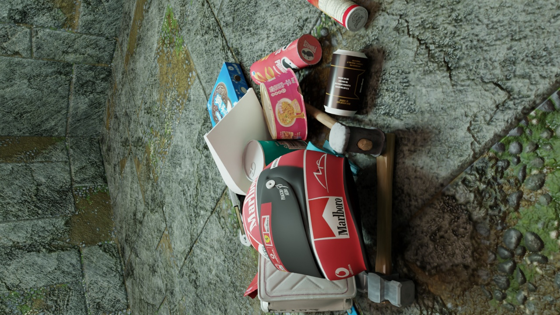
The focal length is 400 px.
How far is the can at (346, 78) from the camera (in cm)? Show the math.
Opposite edges: (351, 51), (340, 115)
True size across the view ≈ 13.7 cm
Apparent size = sqrt((351 - 340)^2 + (115 - 51)^2) = 65 px
Distance = focal length * true size / apparent size = 400 * 13.7 / 65 = 84.3 cm
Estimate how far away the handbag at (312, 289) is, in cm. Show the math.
Opposite edges: (257, 282), (352, 304)
True size across the view ≈ 20.6 cm
Apparent size = sqrt((352 - 257)^2 + (304 - 282)^2) = 98 px
Distance = focal length * true size / apparent size = 400 * 20.6 / 98 = 84.1 cm
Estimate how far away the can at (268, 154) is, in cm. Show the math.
Opposite edges: (247, 178), (306, 142)
True size across the view ≈ 17.0 cm
Apparent size = sqrt((306 - 247)^2 + (178 - 142)^2) = 69 px
Distance = focal length * true size / apparent size = 400 * 17.0 / 69 = 98.6 cm
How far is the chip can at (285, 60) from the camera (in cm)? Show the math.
Opposite edges: (253, 81), (320, 43)
True size across the view ≈ 19.6 cm
Apparent size = sqrt((320 - 253)^2 + (81 - 43)^2) = 77 px
Distance = focal length * true size / apparent size = 400 * 19.6 / 77 = 101.8 cm
